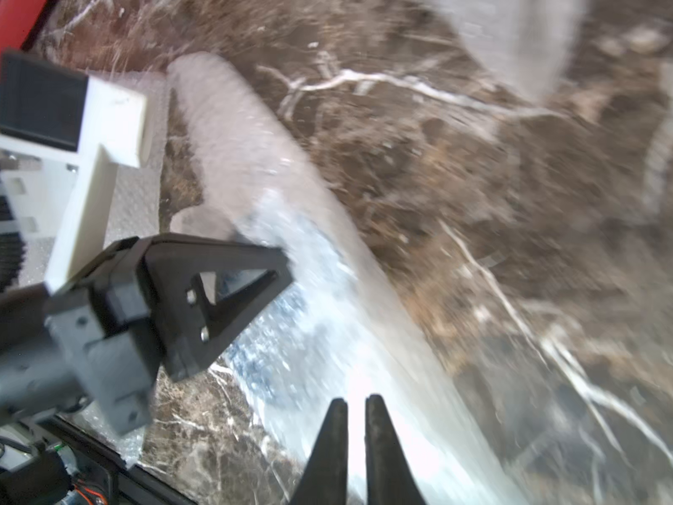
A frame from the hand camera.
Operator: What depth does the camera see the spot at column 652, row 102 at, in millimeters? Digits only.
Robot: 134
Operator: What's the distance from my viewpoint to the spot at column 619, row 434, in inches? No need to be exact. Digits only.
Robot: 6
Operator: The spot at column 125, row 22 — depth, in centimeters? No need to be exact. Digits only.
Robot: 31
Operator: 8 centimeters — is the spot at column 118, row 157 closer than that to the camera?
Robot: No.
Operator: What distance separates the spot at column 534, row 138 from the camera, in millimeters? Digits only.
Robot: 158
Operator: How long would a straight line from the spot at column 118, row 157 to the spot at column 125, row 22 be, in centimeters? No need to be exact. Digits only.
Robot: 29
